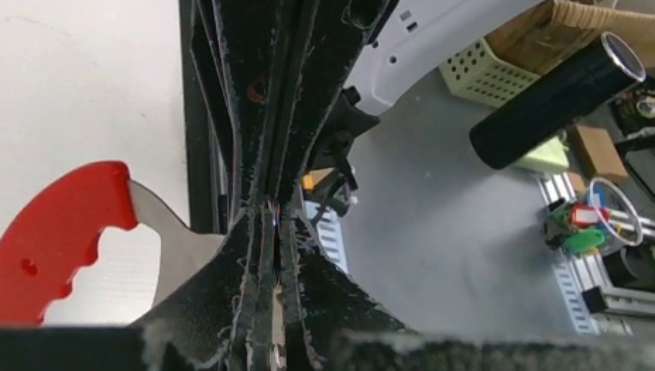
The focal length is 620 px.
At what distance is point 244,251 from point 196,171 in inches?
17.18

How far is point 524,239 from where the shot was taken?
0.792 meters

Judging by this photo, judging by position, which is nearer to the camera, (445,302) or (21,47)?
(21,47)

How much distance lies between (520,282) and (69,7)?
57.3 centimetres

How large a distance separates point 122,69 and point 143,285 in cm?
20.4

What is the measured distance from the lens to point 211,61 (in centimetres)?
18.8

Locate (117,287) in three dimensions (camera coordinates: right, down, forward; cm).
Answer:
(-15.2, 7.3, 43.9)

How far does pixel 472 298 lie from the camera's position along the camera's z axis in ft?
2.215

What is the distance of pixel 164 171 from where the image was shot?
0.512 metres

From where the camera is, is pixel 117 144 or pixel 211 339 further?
pixel 117 144

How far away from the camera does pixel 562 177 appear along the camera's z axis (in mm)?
916

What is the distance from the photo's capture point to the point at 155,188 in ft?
1.638

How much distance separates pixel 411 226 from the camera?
0.673 metres

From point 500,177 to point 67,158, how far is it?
569 millimetres

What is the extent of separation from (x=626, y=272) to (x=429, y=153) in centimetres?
33.9

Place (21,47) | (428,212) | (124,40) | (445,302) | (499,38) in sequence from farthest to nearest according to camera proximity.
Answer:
(499,38)
(428,212)
(445,302)
(124,40)
(21,47)

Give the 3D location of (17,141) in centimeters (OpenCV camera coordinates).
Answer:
(-23.3, -3.3, 44.4)

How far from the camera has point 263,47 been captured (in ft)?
0.444

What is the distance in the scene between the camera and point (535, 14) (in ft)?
2.368

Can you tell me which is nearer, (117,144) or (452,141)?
(117,144)

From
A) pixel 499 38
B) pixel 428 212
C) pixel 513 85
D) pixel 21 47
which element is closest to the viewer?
pixel 21 47

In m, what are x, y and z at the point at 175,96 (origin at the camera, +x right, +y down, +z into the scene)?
(-0.142, -0.083, 0.560)

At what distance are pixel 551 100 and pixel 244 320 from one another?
0.740m
